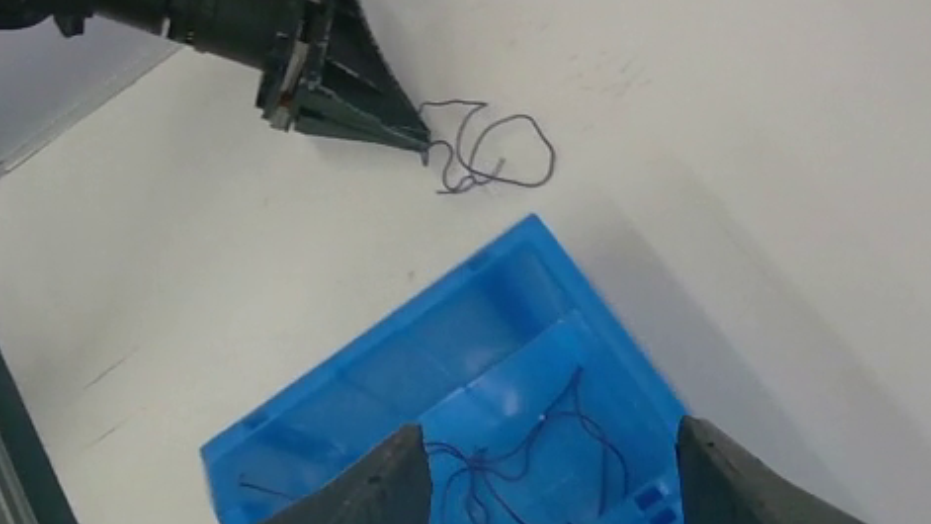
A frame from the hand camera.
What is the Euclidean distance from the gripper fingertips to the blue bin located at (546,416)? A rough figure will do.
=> Approximately 31 centimeters
